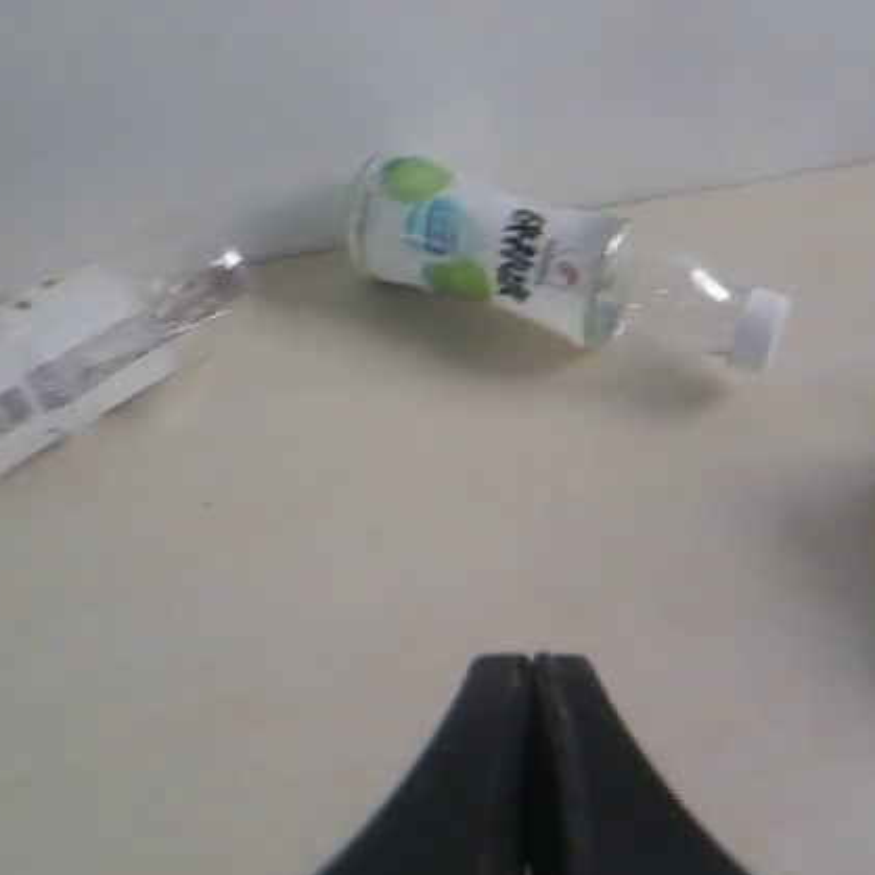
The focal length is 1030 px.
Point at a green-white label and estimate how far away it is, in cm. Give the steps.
Position in the image: (430, 229)
Edges: (352, 205), (608, 284)
Size in the image = √((608 - 352)² + (284 - 205)²) = 268 px
Physical size ≈ 14.0 cm
Depth = focal length × physical size / size in the image = 1030 × 14.0 / 268 = 53.8 cm
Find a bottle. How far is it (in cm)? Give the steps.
Position in the image: (572, 271)
Edges: (350, 199), (777, 341)
Size in the image = √((777 - 350)² + (341 - 199)²) = 450 px
Physical size ≈ 22.7 cm
Depth = focal length × physical size / size in the image = 1030 × 22.7 / 450 = 52.0 cm
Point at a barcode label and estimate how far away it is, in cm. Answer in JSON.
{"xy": [5, 409], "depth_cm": 41.7}
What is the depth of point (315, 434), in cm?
48.5
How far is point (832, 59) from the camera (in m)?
0.63
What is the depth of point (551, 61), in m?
0.56
